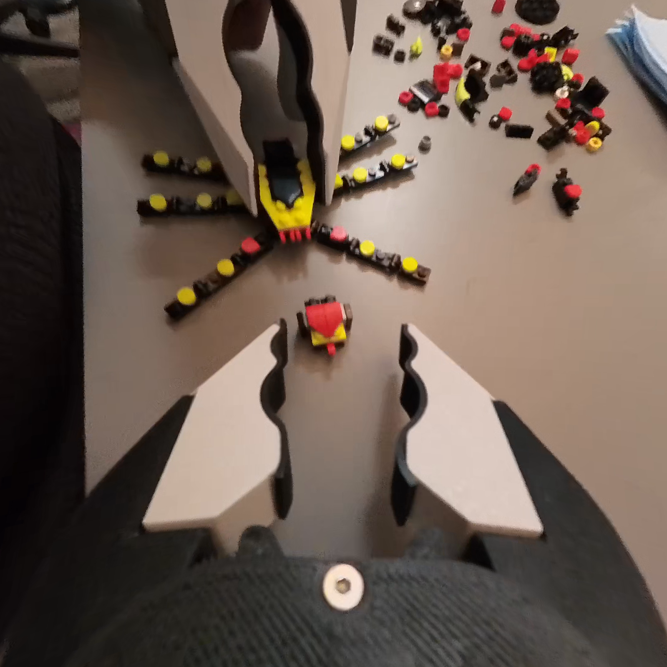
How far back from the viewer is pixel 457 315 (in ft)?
0.582

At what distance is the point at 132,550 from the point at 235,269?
14.2cm

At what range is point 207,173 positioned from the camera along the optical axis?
0.202 meters

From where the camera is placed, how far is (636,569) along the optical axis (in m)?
0.051

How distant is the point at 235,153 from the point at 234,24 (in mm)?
83

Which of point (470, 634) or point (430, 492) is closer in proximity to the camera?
point (470, 634)

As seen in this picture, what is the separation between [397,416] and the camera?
0.158 m

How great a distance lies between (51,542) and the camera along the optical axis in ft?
0.515

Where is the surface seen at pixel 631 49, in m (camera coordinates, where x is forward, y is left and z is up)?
(0.246, -0.213, 0.200)

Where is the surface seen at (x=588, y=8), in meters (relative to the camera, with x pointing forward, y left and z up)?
(0.267, -0.195, 0.245)

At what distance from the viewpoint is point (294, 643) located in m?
0.042

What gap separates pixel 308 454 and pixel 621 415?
0.155m

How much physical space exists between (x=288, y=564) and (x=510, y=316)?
6.65 inches

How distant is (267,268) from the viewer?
18.5 centimetres

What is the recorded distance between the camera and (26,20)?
4.025 ft

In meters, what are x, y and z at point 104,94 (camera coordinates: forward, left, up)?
(0.227, 0.143, 0.148)

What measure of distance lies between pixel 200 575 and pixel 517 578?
50 mm

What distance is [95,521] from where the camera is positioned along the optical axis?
0.061m

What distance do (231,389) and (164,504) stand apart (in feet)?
0.115
